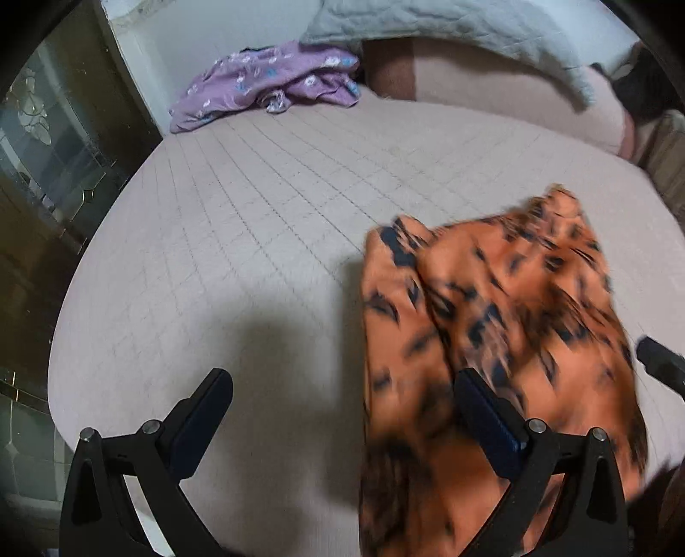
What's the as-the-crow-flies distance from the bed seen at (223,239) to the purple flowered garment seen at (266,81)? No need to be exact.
Approximately 356 millimetres.

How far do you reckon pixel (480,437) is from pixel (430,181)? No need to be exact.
~279 millimetres

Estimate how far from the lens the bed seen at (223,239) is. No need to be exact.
Somewhere near 261 millimetres.

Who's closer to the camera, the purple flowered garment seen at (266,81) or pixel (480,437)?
Looks like pixel (480,437).

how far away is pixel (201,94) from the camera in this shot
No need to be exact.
Depth: 417 millimetres.

